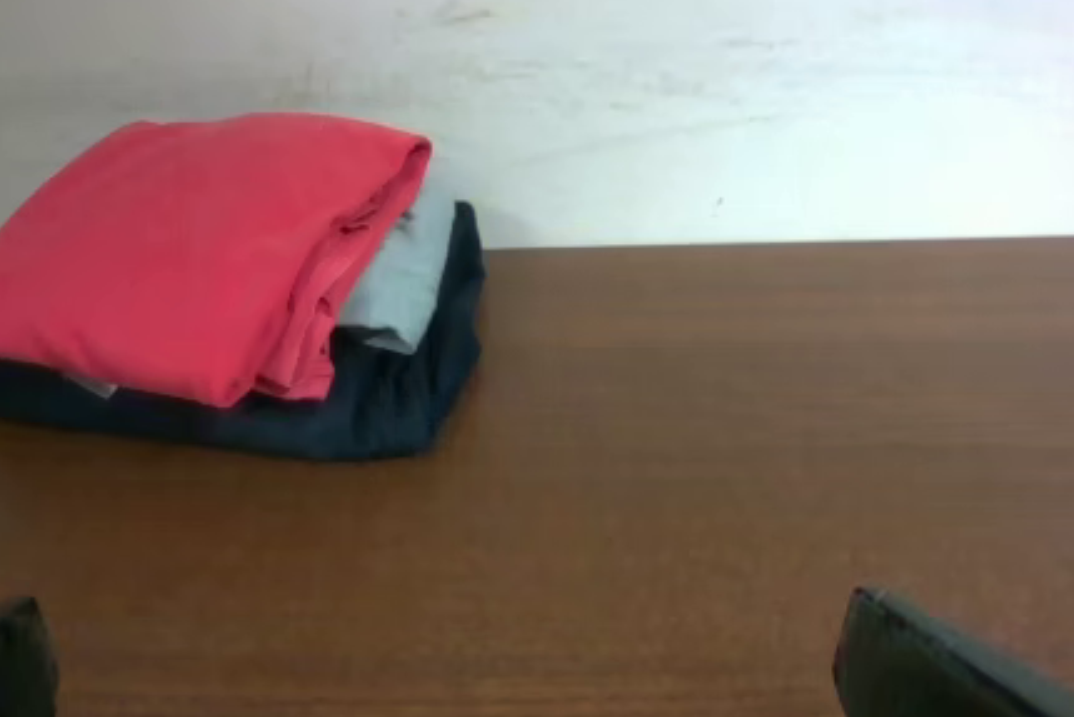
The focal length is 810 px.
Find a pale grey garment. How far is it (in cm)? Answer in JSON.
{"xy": [390, 301], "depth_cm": 41.7}
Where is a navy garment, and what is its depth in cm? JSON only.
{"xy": [385, 408], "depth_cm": 39.7}
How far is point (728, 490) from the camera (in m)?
0.367
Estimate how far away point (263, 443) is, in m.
0.399
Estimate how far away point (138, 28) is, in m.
0.576
